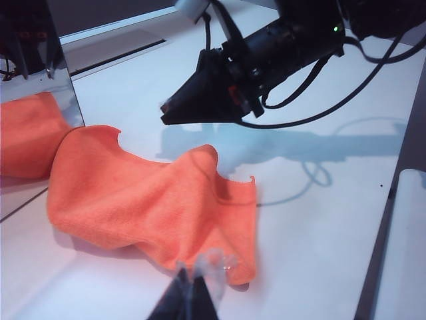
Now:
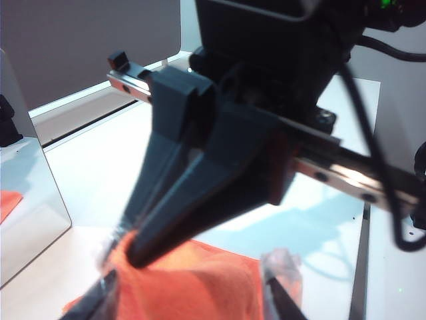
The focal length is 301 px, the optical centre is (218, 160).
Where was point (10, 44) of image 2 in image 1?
out of view
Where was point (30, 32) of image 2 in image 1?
out of view
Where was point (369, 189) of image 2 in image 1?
moved
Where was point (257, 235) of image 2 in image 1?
[278, 190]
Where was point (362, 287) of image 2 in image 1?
[381, 254]
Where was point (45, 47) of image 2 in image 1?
out of view
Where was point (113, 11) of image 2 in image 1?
out of view
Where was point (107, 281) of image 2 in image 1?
on the gripper
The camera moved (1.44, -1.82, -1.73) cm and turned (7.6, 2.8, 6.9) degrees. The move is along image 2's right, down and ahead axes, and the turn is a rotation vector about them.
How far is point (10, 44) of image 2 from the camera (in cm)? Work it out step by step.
Same point in image 1: out of view, so can't triangulate
Estimated depth ≈ 58.7 cm
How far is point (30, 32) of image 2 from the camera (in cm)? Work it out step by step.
Same point in image 1: out of view, so can't triangulate
Estimated depth ≈ 61.5 cm
